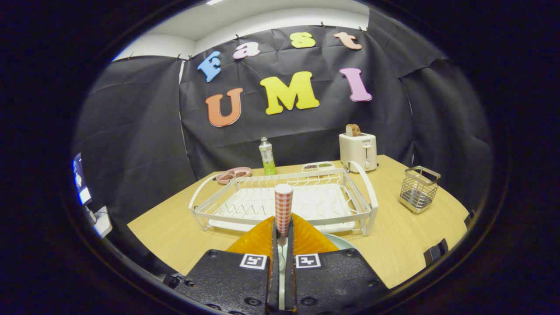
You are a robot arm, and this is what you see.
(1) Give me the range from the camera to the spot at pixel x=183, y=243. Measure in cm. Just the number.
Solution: 20.0
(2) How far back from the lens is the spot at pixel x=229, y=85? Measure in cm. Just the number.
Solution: 82.2
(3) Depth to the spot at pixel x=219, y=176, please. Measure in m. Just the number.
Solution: 0.715
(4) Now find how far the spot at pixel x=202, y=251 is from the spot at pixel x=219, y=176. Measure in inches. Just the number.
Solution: 22.5
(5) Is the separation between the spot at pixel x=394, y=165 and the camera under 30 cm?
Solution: Nope.
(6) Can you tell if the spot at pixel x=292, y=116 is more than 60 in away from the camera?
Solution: Nope.
